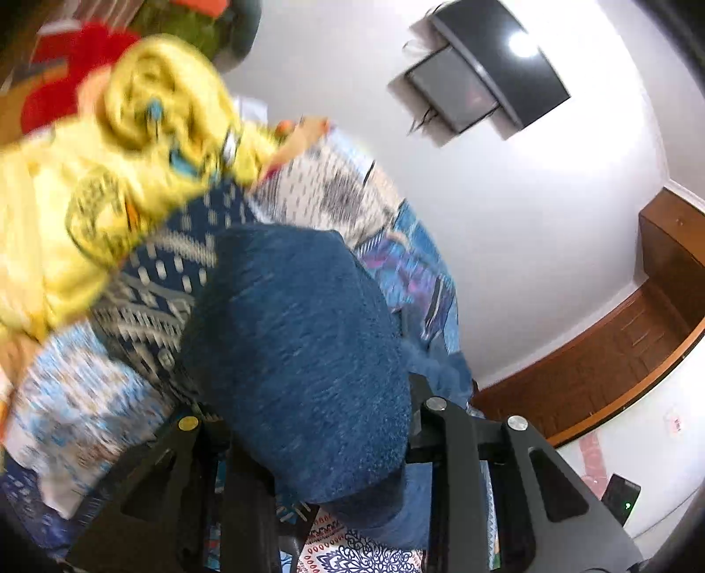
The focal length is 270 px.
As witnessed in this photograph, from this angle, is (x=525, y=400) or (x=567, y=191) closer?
(x=567, y=191)

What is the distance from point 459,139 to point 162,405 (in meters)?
1.447

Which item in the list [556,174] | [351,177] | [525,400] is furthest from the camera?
[525,400]

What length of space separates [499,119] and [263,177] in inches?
50.48

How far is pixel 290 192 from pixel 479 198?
1.232m

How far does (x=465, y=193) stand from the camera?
129.8 cm

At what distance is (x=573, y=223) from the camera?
4.109ft

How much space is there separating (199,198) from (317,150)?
25.9 centimetres

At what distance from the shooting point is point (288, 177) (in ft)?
1.294

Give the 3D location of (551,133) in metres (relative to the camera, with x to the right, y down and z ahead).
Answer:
(1.073, -0.816, 0.992)

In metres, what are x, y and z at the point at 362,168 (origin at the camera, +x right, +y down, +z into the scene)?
(0.021, -0.252, 0.552)

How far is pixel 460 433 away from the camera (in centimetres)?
6.3

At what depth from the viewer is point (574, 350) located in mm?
1613

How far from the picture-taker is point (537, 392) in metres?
1.647

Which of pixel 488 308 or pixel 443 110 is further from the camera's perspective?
pixel 488 308

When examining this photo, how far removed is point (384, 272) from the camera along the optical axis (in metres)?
0.521

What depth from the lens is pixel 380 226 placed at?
22.31 inches

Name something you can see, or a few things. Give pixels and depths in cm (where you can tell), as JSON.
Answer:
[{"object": "yellow garment", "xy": [110, 185]}, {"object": "wall screen", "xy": [485, 84], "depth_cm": 89.2}, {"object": "jeans", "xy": [304, 353]}]
